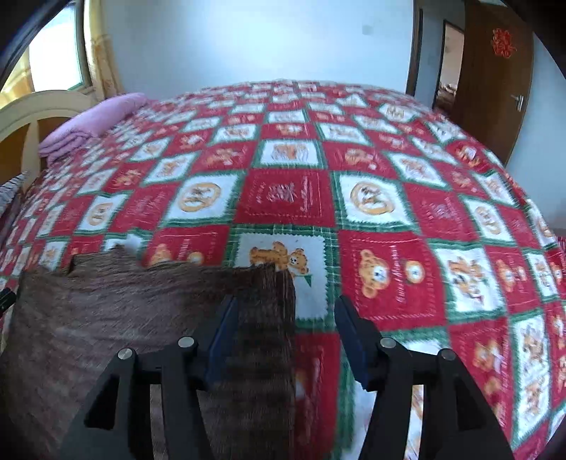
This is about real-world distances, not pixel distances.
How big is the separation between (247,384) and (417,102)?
1028 millimetres

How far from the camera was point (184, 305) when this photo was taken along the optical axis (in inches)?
5.47

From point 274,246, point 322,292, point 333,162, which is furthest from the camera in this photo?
point 333,162

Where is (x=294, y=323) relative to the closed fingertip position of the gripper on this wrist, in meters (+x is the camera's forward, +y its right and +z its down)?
(0.010, 0.005, 0.017)

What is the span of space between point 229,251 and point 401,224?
168 mm

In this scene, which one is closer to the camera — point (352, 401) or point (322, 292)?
point (352, 401)

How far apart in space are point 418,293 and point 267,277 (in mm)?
123

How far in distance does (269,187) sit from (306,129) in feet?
0.617

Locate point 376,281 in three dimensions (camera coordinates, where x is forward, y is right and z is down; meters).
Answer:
(0.162, 0.073, 0.030)

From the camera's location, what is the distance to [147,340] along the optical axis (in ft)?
0.404

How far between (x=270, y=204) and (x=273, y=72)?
1.754m

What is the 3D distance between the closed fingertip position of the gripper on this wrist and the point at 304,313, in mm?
26

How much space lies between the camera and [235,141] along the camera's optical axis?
328 mm

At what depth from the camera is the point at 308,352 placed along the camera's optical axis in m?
0.130

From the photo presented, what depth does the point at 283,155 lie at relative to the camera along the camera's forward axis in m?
0.278

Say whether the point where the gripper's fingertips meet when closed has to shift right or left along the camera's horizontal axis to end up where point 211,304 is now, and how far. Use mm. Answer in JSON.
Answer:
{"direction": "left", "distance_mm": 52}

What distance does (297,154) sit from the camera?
280mm

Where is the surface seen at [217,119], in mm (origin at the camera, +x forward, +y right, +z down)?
(430, -156, -288)

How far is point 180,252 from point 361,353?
174 mm

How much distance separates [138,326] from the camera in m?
0.129

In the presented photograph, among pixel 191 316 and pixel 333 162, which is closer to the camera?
pixel 191 316

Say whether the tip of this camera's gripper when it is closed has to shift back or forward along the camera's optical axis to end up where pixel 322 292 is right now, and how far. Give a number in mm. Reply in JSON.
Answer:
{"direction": "forward", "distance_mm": 28}

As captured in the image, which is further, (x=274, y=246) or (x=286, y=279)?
(x=274, y=246)

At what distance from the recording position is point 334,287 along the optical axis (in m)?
0.160

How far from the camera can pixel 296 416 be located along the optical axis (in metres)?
0.102

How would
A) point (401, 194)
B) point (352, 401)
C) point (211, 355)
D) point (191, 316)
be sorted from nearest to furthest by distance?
point (211, 355) → point (352, 401) → point (191, 316) → point (401, 194)

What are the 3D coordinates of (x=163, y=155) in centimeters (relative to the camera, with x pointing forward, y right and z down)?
(33.8, -22.6, -16.6)
